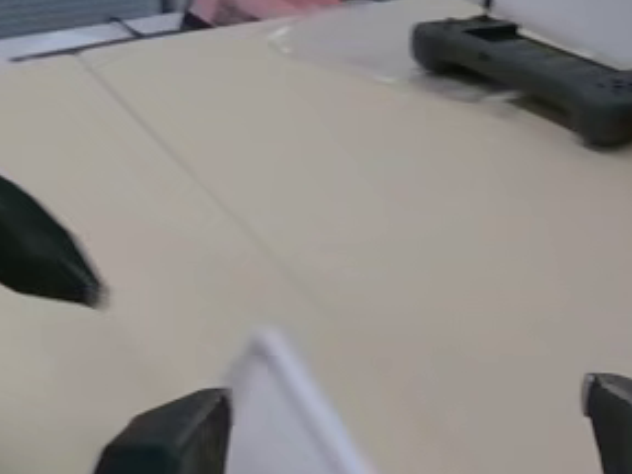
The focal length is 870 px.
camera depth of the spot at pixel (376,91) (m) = 0.721
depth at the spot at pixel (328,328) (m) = 0.435
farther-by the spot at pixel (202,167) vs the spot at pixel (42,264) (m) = 0.375
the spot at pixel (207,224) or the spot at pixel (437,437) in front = spot at pixel (437,437)
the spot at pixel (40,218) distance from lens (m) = 0.219
